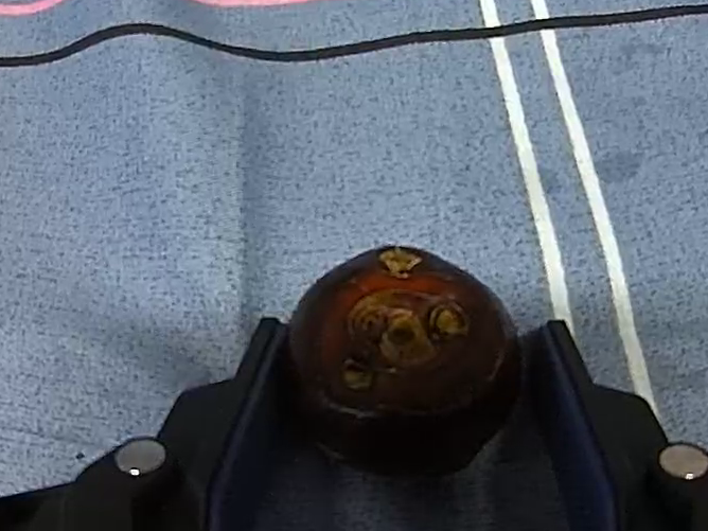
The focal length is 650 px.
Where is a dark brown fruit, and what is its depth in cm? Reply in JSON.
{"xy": [406, 357], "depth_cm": 10.0}
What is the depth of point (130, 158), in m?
0.138
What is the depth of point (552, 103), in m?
0.154
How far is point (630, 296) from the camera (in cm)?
13.1
